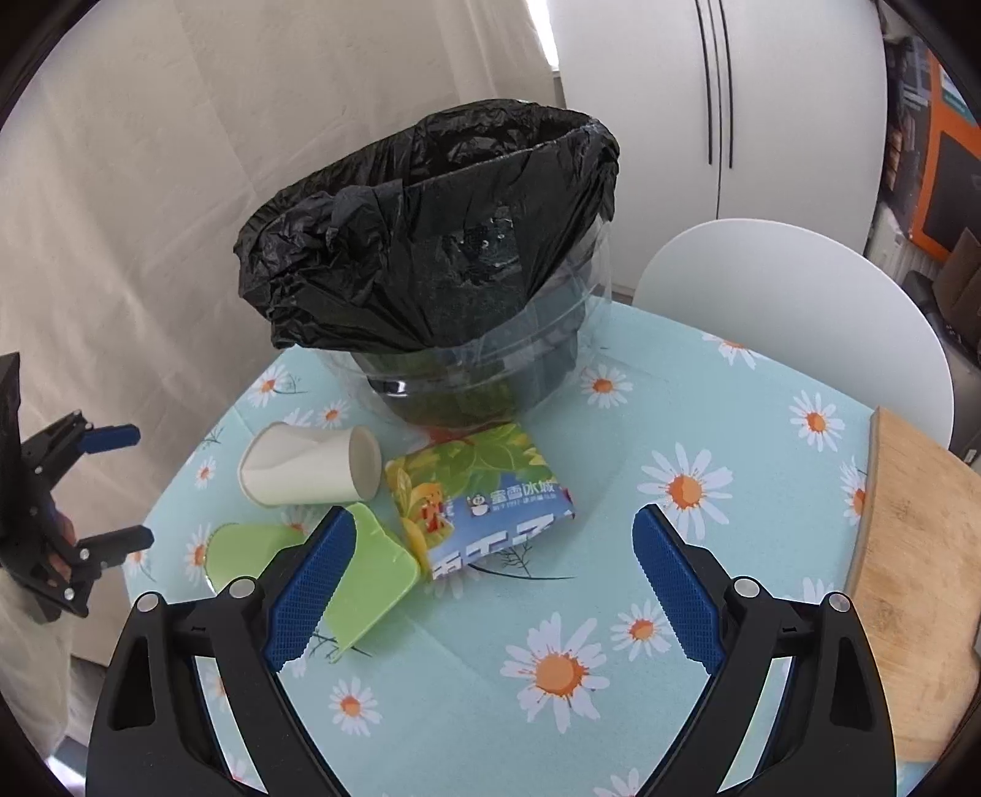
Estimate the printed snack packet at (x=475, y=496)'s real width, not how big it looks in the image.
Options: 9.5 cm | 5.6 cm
9.5 cm
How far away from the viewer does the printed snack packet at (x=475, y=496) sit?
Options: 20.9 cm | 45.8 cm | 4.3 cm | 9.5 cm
20.9 cm
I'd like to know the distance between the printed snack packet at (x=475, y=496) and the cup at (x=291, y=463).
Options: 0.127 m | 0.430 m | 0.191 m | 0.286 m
0.127 m
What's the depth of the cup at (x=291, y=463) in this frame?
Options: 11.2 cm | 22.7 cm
22.7 cm
